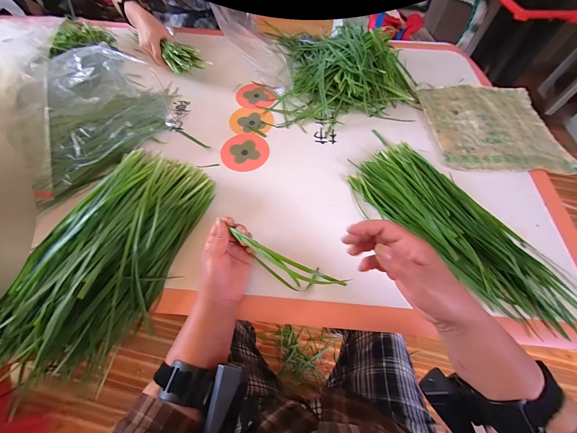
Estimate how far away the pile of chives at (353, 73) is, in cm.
58.8
